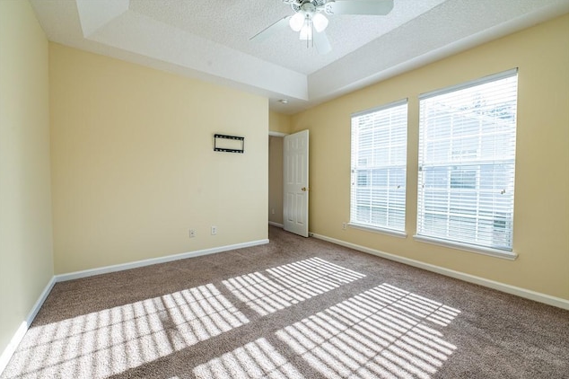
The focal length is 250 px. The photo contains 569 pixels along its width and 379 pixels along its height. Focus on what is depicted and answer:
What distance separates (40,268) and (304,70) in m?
4.07

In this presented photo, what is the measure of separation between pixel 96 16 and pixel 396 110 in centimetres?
355

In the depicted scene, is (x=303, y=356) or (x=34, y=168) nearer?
(x=303, y=356)

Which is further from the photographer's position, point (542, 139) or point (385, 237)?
point (385, 237)

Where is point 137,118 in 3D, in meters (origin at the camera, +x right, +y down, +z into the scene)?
(-1.80, -0.86, 3.01)

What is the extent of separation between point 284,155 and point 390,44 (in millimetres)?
2784

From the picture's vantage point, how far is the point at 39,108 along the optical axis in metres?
2.23

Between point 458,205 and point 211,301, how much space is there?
2.83 m

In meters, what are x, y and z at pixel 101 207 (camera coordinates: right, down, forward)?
(-2.09, 0.20, 2.81)

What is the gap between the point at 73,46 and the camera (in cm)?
262

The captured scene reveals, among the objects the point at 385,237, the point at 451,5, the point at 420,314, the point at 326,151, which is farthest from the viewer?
the point at 326,151

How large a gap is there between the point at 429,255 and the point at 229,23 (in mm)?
3634

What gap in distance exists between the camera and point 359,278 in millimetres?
2788

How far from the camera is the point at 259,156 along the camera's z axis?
4.14m

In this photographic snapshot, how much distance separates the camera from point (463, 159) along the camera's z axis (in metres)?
2.76

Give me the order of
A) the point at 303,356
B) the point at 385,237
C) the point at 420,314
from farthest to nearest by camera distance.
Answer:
the point at 385,237 → the point at 420,314 → the point at 303,356

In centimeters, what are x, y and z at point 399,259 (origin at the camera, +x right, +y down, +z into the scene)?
(157, 94, 335)

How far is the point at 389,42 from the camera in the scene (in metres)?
3.03

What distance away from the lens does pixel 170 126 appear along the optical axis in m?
3.24

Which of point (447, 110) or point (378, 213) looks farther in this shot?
point (378, 213)

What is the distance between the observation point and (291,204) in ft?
17.0

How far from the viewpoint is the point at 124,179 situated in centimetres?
294

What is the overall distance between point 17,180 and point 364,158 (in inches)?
149
